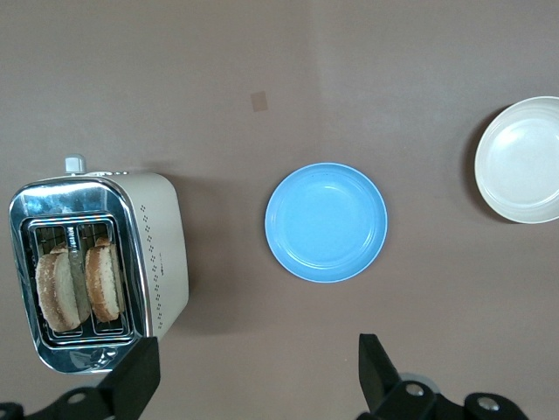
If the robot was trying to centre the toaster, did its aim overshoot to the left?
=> no
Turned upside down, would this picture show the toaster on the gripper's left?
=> no
